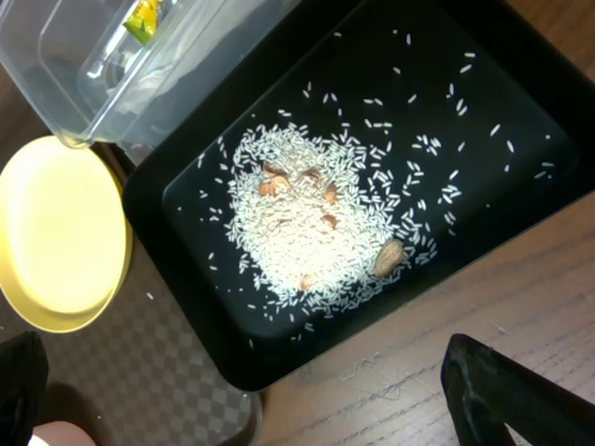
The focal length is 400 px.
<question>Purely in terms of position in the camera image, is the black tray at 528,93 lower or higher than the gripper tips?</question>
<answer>higher</answer>
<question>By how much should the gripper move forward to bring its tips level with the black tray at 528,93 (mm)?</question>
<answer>174 millimeters</answer>
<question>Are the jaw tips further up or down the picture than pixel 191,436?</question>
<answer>up</answer>
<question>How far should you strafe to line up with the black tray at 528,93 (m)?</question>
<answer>right 0.169 meters</answer>
